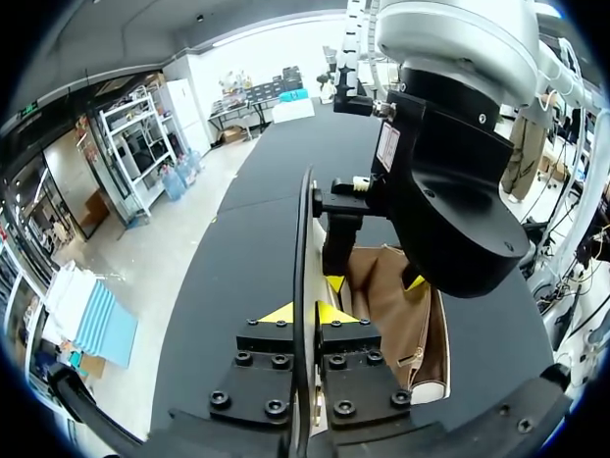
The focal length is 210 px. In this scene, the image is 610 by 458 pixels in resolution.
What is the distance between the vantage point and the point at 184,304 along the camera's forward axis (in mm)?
357

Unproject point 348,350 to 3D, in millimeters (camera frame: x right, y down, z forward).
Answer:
(18, 50, 73)

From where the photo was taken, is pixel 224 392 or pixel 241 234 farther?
pixel 241 234

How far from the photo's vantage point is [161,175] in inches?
110.53

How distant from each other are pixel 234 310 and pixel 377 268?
24.9cm

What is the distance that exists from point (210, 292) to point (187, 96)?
528.5 cm

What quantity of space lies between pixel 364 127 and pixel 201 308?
1051 mm

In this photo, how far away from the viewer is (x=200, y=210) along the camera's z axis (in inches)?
94.63

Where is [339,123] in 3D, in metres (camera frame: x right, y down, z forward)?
(0.206, -0.633, 1.116)

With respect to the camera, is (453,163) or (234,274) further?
(234,274)

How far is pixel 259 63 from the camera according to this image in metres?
3.926

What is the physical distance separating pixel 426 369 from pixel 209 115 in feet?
19.192

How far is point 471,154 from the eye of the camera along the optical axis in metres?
0.081

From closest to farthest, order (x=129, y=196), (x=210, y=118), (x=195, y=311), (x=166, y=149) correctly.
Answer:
1. (x=195, y=311)
2. (x=129, y=196)
3. (x=166, y=149)
4. (x=210, y=118)

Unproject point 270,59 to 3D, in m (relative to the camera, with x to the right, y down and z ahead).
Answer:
(-0.891, -4.259, 3.875)

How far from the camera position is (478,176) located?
0.085 metres

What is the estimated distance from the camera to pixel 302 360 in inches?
2.84

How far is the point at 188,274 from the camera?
1.388ft

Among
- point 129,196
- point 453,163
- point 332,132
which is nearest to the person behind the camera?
point 453,163

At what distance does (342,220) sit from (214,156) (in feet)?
16.003

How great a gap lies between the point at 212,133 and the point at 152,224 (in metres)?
3.163

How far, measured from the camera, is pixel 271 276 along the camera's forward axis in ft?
1.243

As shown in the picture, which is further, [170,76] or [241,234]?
[170,76]
